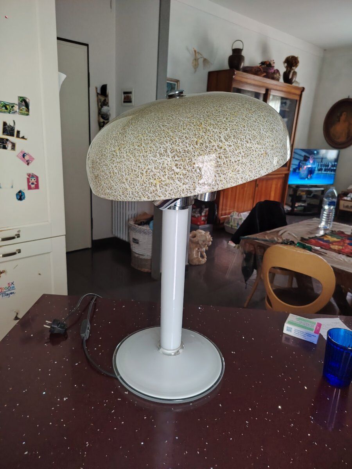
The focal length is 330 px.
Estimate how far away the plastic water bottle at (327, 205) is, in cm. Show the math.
Endpoints: (332, 186), (324, 230)
Physical size ~ 32.2 cm
Size in the image = sqrt((332 - 324)**2 + (230 - 186)**2) = 45 px
Distance from the camera = focal length * physical size / size in the image = 330 * 32.2 / 45 = 236.1 cm
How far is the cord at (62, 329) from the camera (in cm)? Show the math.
Endpoints: (91, 293), (106, 376)
Physical size ~ 20.2 cm
Size in the image = sqrt((106 - 91)**2 + (376 - 293)**2) = 84 px
Distance from the camera = focal length * physical size / size in the image = 330 * 20.2 / 84 = 79.4 cm
